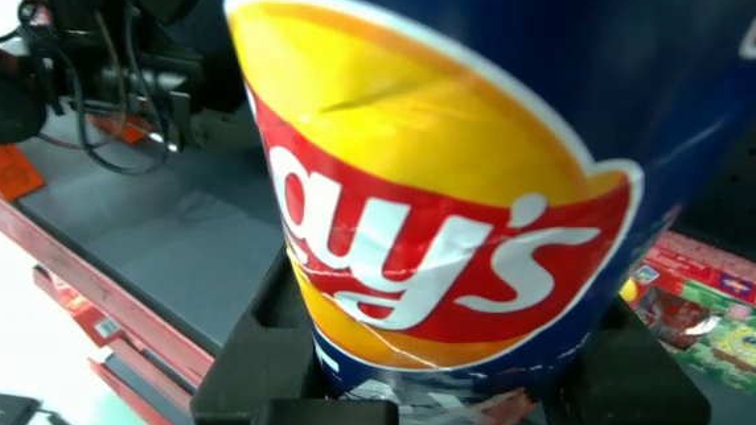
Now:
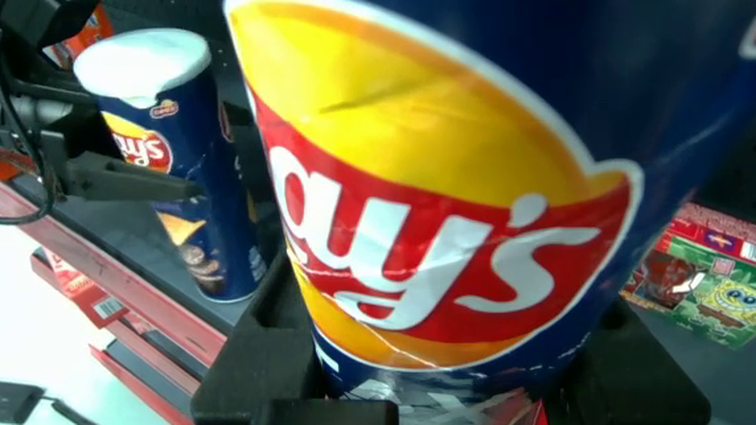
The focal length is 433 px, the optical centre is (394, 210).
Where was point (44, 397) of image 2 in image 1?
[40, 410]
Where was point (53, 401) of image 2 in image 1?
[49, 414]
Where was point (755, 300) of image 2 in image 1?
out of view
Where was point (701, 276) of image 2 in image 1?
[715, 320]
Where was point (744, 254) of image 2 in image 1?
out of view
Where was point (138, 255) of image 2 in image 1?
[141, 280]
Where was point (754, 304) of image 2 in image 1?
out of view
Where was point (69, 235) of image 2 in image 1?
[73, 258]
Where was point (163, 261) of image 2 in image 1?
[166, 288]
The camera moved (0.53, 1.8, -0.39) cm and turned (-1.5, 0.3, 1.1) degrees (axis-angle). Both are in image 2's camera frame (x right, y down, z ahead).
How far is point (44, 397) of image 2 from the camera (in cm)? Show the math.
Match in image 1: (40, 410)
Lens distortion: small
Corrected for the turn = (40, 410) rotated by (1.5, -0.3, -1.1) degrees = (44, 404)
Parallax in y = 404 - 397 = 7 px, too small to triangulate
Estimated depth ≈ 119.6 cm
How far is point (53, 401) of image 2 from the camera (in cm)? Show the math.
Match in image 1: (49, 414)
Lens distortion: small
Corrected for the turn = (49, 414) rotated by (1.5, -0.3, -1.1) degrees = (53, 408)
Parallax in y = 408 - 401 = 7 px, too small to triangulate
Estimated depth ≈ 117.7 cm
